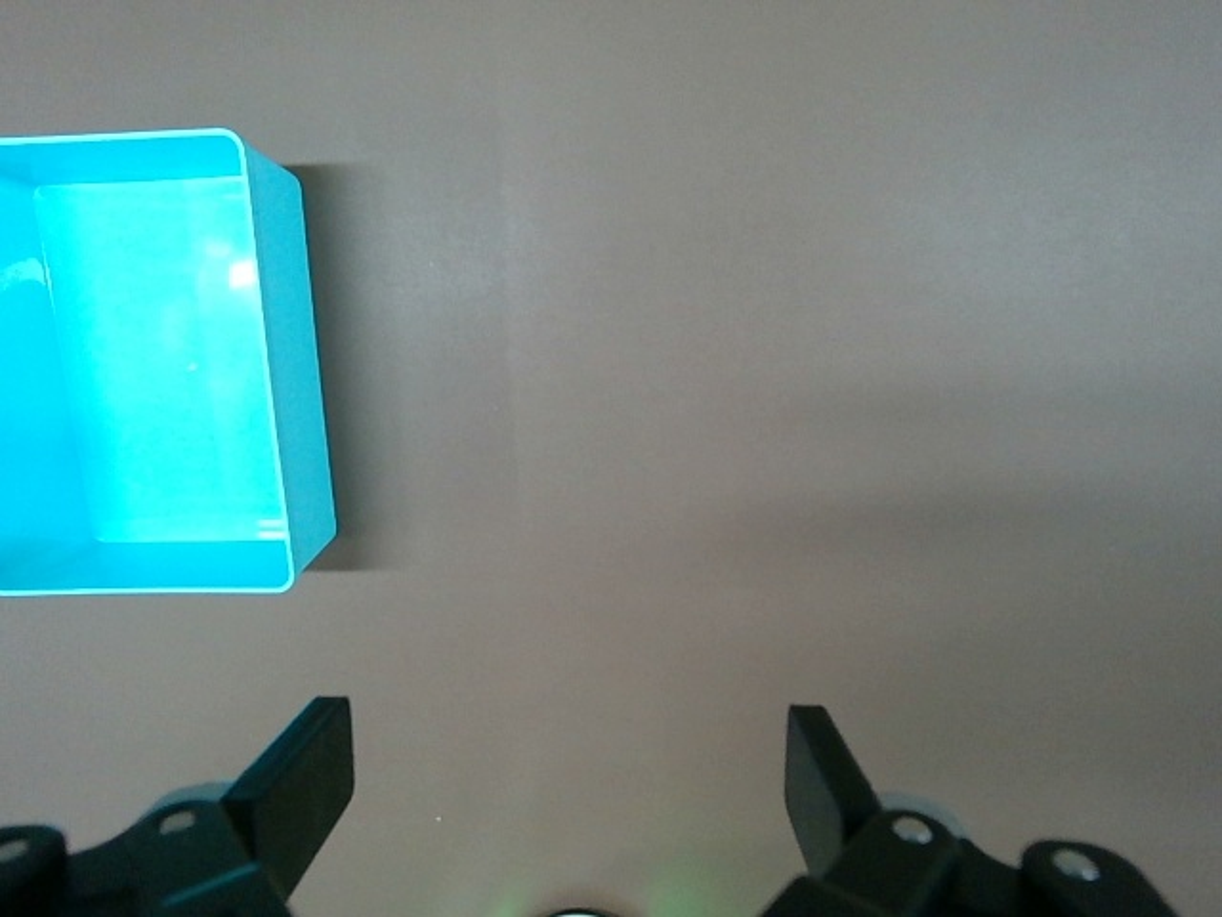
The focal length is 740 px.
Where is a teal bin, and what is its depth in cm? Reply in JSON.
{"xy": [163, 434], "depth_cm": 62.6}
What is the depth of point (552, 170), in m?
0.57
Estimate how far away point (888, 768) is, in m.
0.66
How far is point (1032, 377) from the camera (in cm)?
58.6
